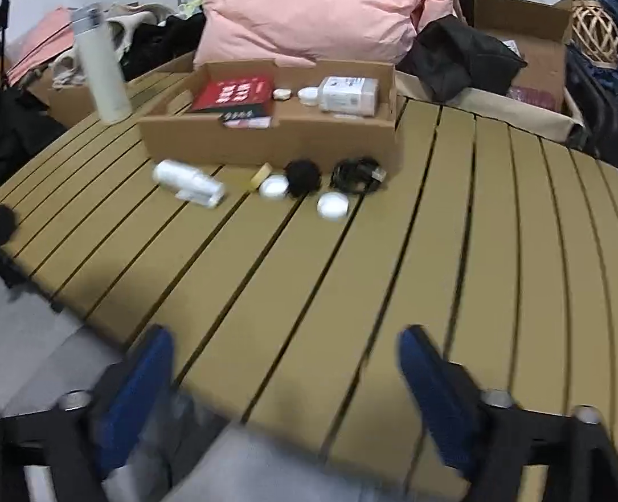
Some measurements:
1. How far back from the lens is the slatted tan table at (463, 276)? A rough figure will do.
299 mm
2. tall white flask visible? Answer yes or no.
yes
3. Quick check: how far is point (261, 407) from the shallow cardboard box at (270, 139)? A rough figure will do.
271 mm
4. Work out how far point (381, 5) is from the camera's viewpoint. A rough figure will do.
475 mm
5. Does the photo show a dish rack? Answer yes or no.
no
